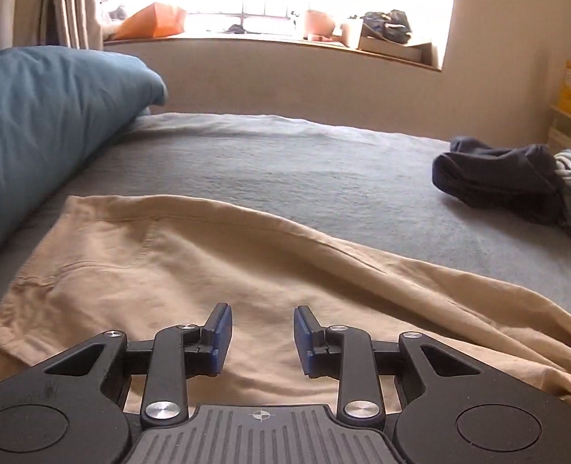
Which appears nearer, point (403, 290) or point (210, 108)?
point (403, 290)

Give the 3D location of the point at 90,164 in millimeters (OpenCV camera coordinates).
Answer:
(-273, -96, 410)

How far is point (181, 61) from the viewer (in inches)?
44.57

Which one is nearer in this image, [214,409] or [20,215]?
[214,409]

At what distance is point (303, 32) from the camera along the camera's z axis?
4.736ft

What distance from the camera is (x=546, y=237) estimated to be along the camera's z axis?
400 millimetres

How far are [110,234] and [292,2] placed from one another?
1.837 metres

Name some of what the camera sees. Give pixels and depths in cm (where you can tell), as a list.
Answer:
- cluttered window sill (270, 38)
- grey bedsheet (305, 162): 47.7 cm

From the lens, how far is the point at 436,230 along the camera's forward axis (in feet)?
1.209

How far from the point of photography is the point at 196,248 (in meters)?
0.283

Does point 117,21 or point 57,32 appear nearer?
point 57,32

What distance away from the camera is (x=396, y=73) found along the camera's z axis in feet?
3.998

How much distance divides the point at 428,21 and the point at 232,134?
4.337 feet

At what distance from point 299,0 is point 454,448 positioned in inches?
79.45

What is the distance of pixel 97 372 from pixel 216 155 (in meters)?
0.423

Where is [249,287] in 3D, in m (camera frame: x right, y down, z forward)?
(-0.027, 0.043, 0.254)

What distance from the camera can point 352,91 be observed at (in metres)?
1.252

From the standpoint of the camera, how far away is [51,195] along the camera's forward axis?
1.095 feet
